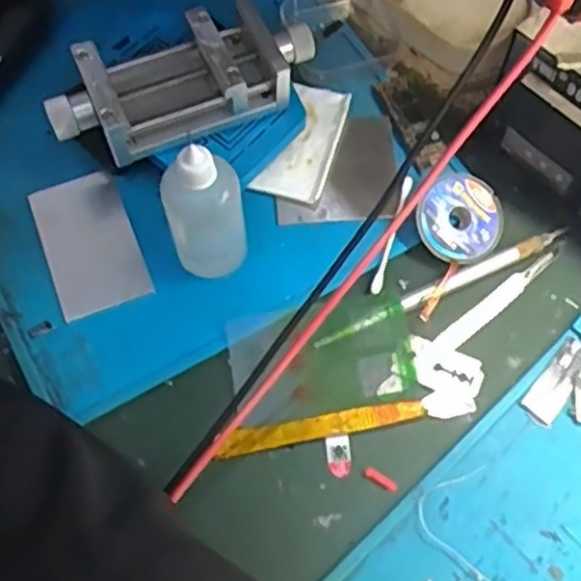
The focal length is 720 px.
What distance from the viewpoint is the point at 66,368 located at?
0.346 meters

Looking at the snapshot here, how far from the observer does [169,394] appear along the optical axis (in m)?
0.341

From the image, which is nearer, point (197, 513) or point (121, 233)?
point (197, 513)

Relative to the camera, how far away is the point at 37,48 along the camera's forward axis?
42.8 centimetres

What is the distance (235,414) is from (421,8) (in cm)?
26.4

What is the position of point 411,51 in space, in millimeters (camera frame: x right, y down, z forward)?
(73, -143, 428)

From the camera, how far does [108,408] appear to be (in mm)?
336

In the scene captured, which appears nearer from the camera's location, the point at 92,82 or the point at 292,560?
the point at 292,560

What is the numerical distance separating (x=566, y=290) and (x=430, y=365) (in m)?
0.082

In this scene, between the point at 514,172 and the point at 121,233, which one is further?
the point at 121,233

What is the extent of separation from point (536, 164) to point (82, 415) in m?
0.248

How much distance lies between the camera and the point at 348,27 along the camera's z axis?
17.14 inches

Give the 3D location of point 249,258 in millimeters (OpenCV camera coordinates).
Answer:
(-21, -16, 367)

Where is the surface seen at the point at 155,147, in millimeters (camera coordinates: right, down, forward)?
(-67, -71, 362)

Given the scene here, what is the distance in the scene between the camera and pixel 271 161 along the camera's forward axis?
381mm

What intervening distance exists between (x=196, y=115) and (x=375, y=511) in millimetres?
206

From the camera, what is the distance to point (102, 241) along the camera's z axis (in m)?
0.412

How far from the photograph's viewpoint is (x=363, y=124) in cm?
39.8

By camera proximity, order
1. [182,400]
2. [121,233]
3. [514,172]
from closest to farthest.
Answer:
[182,400] → [514,172] → [121,233]

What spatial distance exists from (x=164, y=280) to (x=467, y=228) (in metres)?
0.155

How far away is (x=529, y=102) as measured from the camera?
336 mm

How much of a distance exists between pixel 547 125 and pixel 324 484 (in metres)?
0.195

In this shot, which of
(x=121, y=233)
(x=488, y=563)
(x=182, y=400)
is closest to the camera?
(x=488, y=563)
